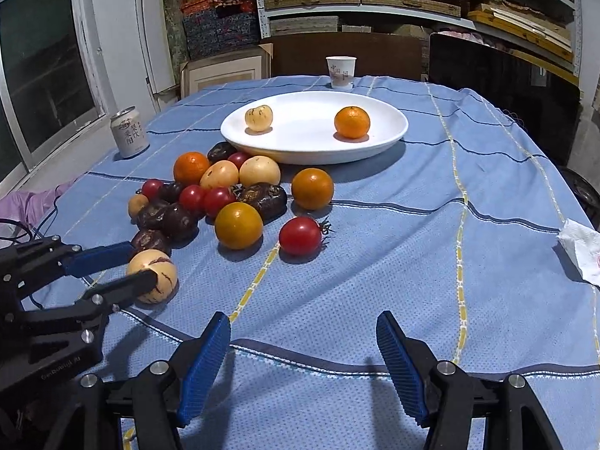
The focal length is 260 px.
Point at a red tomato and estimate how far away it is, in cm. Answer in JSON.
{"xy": [216, 198], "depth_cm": 22.7}
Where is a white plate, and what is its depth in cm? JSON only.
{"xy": [301, 135], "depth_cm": 34.3}
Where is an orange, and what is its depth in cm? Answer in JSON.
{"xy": [351, 121], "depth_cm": 30.0}
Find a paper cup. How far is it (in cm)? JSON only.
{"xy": [342, 67], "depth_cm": 51.0}
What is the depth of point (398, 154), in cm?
30.4
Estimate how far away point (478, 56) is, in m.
1.821
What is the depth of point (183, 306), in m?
0.174
